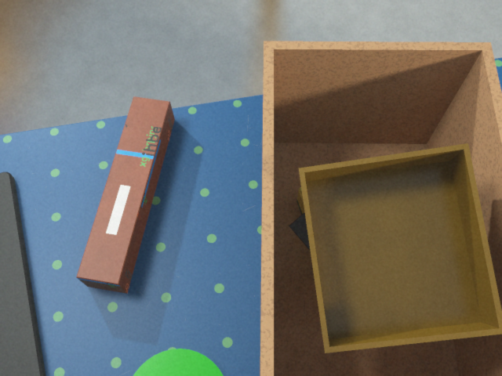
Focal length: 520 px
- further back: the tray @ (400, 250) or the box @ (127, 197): The box
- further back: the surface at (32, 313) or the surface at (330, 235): The surface at (32, 313)
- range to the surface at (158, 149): 57.6 cm
